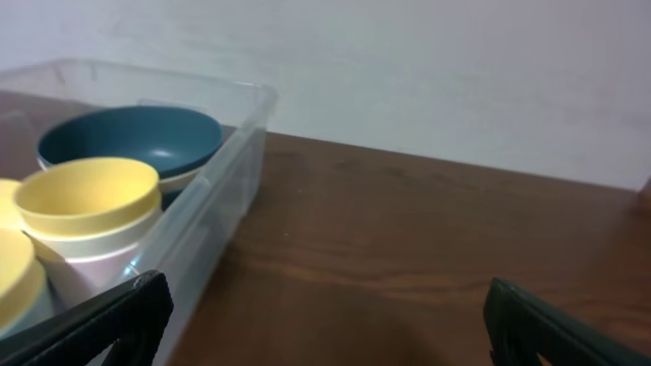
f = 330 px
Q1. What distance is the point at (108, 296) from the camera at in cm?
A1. Around 7.5 centimetres

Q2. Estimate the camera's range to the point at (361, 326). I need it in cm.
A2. Around 28.2 centimetres

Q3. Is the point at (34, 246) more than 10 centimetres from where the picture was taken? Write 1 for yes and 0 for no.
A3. 1

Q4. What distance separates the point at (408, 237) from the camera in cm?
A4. Around 39.4 centimetres

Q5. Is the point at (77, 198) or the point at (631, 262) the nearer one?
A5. The point at (77, 198)

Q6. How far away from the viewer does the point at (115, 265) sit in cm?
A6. Around 19.2 centimetres

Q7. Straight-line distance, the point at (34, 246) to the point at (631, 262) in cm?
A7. Around 57.8 centimetres

